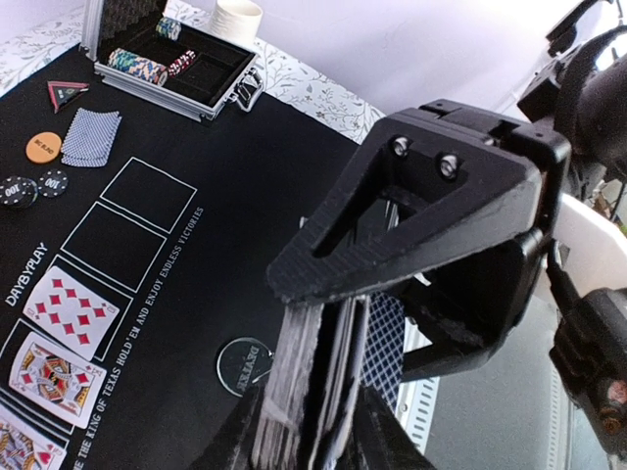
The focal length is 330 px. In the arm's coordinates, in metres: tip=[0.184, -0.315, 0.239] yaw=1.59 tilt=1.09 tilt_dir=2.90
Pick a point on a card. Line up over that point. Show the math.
Card: at (76, 317)
Going straight down, the gripper lands at: (311, 399)
Gap right in the picture ≈ -0.134 m
Gap up in the picture ≈ 0.064 m
Picture right, in the arm's axes = (cos(yaw), sin(yaw)) = (cos(1.59), sin(1.59)) = (-0.019, 1.000)
Picture up, in the arm's axes = (-sin(yaw), cos(yaw)) = (-1.000, -0.019)
Move = gap right × picture right + gap up × picture up = -0.134 × (-0.019, 1.000) + 0.064 × (-1.000, -0.019) = (-0.061, -0.135) m
New position = tip + move = (0.184, -0.315) + (-0.061, -0.135) = (0.123, -0.450) m
Length of the move = √((-0.061)² + (-0.135)²) = 0.148 m
Lined up already (within 0.02 m)? 0.148 ≥ 0.02, so no
